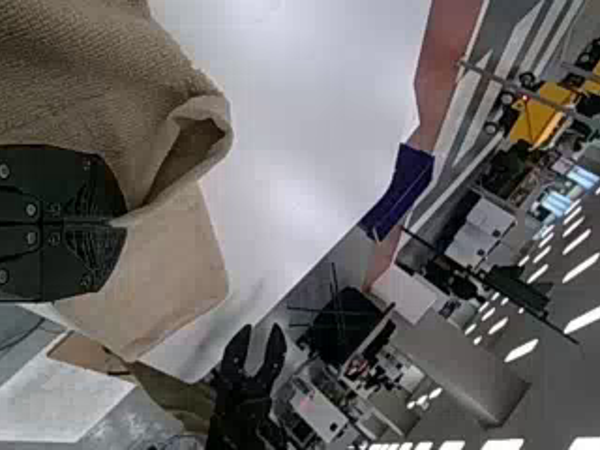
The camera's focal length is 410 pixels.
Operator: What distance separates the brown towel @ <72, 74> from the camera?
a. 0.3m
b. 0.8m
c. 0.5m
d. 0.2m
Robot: d
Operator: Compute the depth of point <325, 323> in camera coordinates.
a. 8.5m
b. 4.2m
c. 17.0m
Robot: b
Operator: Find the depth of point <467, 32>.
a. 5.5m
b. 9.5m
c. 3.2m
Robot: c
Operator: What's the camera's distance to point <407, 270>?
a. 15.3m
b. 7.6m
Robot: b
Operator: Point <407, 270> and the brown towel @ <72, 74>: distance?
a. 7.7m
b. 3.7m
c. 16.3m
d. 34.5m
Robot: a
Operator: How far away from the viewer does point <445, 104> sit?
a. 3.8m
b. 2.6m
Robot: a
